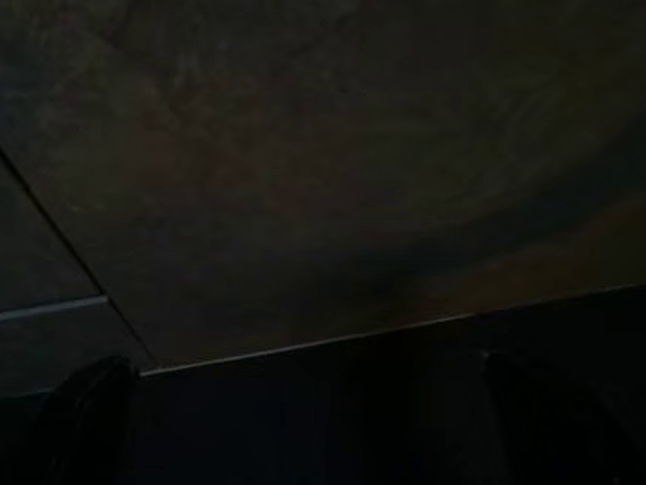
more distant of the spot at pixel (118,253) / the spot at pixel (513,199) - the spot at pixel (513,199)
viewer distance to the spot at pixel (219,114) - 9.7 inches
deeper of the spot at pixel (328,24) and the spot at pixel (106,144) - the spot at pixel (106,144)
